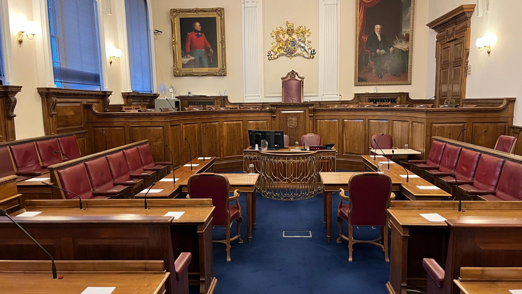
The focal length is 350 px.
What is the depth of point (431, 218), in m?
2.74
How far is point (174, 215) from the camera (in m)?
2.91
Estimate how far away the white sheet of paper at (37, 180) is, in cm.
441.4
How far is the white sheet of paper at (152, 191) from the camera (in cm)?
396.1
